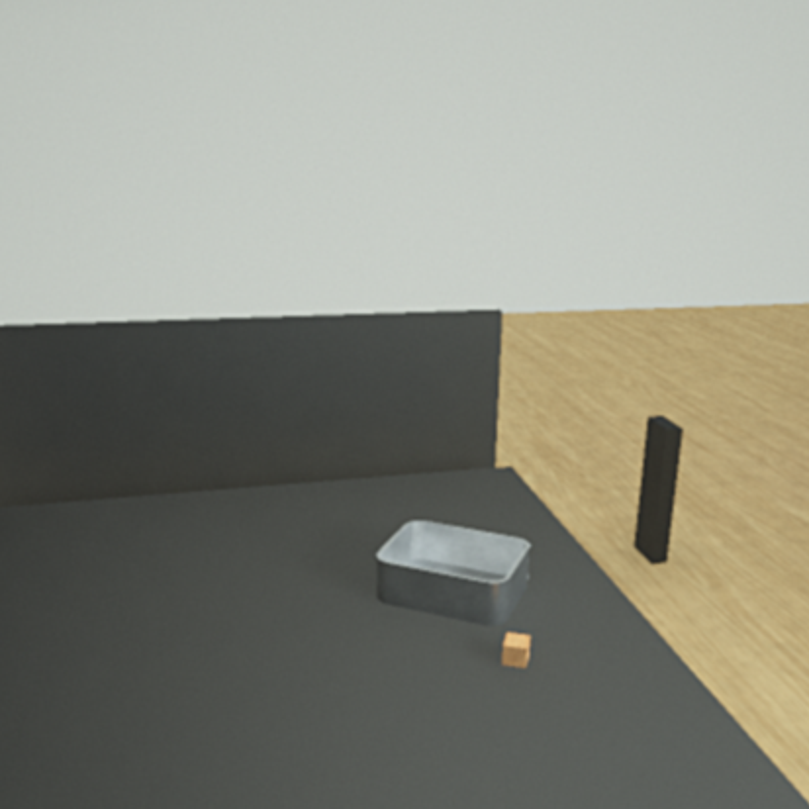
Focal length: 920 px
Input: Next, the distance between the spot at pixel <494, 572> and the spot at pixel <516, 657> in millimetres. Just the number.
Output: 210
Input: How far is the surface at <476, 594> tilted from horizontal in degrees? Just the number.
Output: 90
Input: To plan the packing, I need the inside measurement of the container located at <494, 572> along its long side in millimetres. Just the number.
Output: 162
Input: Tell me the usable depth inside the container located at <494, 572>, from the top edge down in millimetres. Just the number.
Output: 55
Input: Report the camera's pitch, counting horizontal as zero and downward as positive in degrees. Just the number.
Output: 18
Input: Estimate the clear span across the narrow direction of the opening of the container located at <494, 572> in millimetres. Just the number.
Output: 119
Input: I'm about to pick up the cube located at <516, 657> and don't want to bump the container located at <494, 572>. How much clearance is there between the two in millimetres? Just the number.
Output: 56
